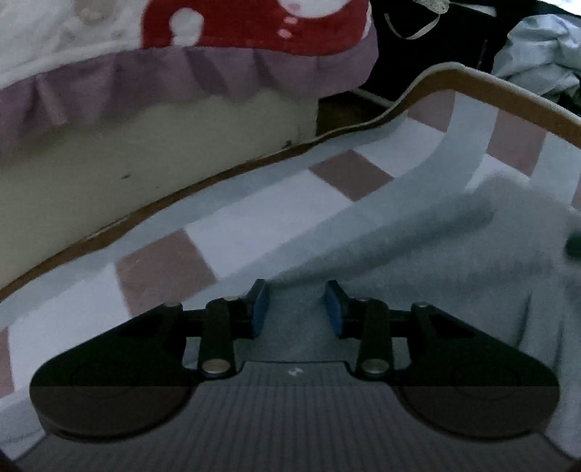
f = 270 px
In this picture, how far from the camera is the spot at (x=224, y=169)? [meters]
0.254m
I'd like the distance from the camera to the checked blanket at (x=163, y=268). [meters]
0.185m
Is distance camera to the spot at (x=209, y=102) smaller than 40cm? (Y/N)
Y
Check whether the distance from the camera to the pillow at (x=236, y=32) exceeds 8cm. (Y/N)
Y
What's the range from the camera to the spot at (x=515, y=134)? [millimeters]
224mm
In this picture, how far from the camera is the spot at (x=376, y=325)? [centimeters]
8.2cm
